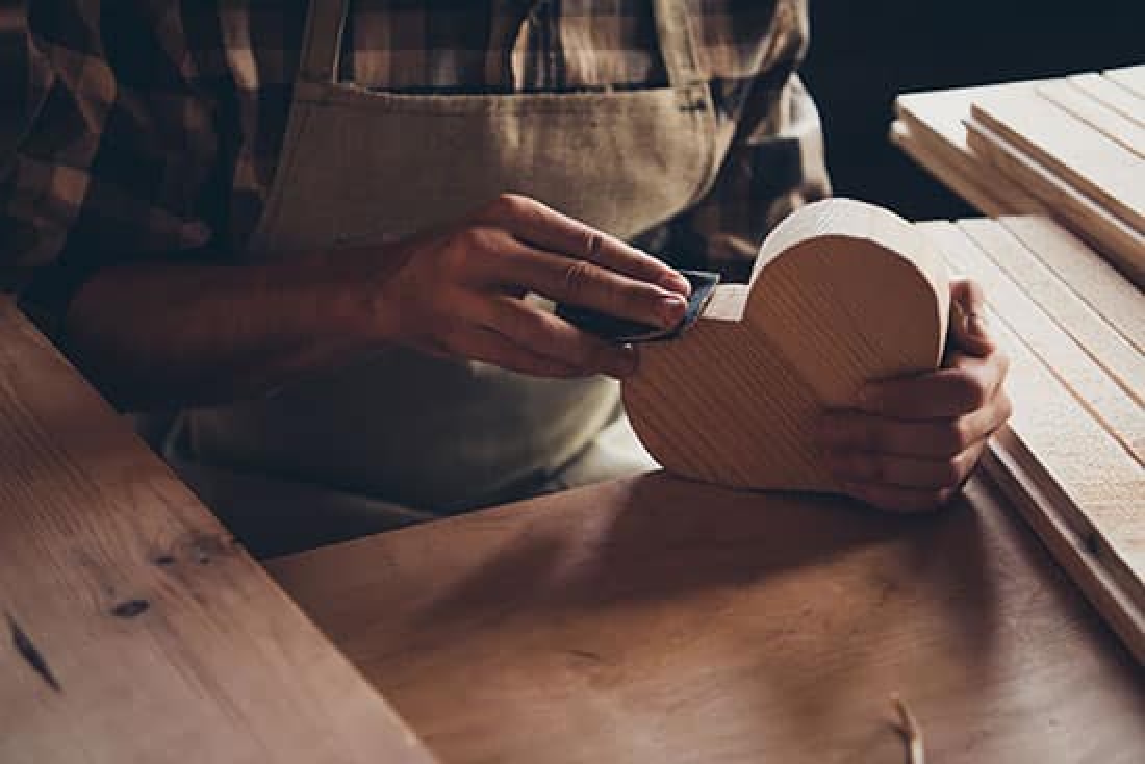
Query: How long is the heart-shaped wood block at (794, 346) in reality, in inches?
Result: 7.1
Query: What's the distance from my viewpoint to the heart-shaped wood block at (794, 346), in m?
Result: 1.049
